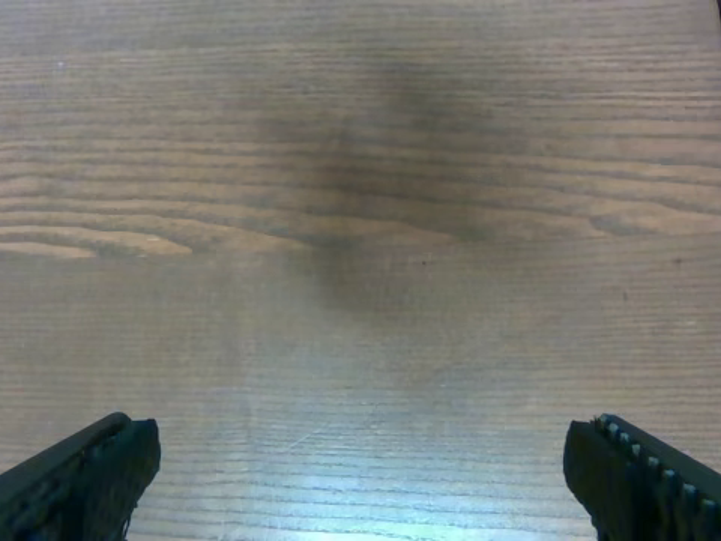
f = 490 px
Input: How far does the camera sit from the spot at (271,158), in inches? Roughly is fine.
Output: 12in
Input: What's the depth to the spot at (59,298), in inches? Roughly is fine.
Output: 12in
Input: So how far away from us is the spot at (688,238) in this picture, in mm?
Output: 285mm
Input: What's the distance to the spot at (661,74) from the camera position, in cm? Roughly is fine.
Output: 31cm
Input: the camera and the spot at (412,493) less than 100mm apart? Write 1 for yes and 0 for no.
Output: 0
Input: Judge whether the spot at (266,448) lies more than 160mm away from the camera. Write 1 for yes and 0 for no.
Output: 1
